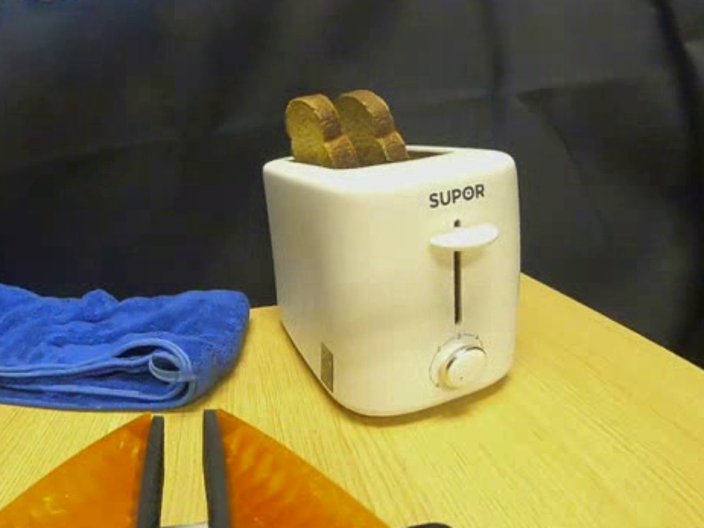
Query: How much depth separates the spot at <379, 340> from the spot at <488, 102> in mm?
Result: Depth difference is 255 millimetres.
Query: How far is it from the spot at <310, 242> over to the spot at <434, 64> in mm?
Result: Around 320 millimetres.
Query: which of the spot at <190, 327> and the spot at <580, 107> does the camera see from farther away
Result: The spot at <580, 107>.
